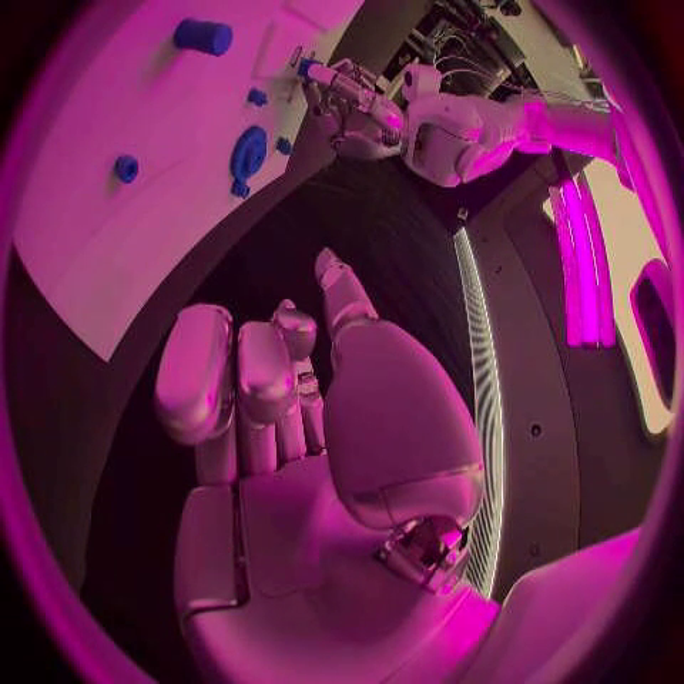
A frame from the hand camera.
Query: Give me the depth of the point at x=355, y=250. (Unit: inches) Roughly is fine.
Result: The depth is 42 in.
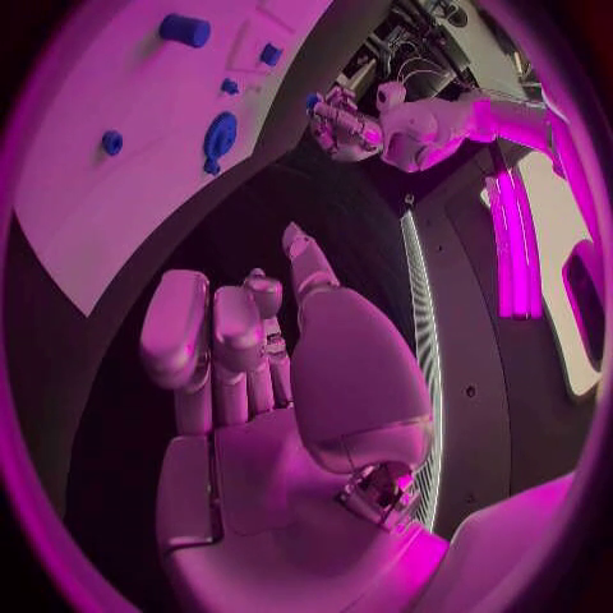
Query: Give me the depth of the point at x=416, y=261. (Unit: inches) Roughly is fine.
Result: The depth is 70 in.
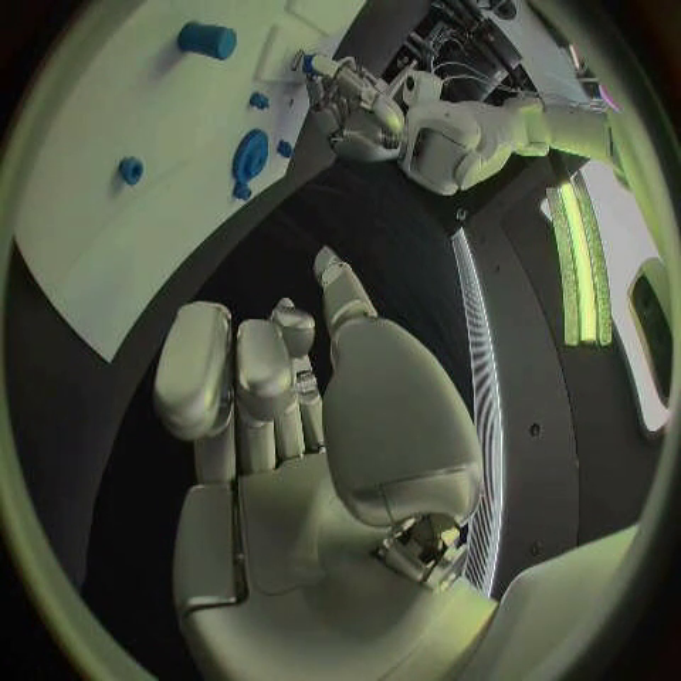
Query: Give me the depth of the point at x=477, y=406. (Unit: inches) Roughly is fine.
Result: The depth is 44 in.
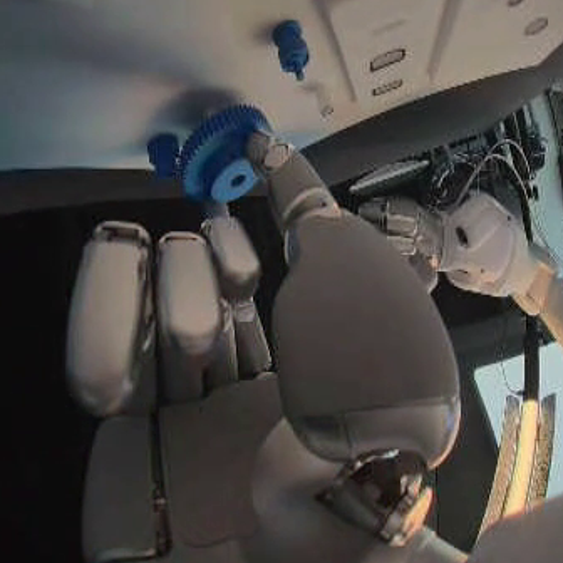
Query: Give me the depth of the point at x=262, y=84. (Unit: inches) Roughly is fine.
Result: The depth is 4 in.
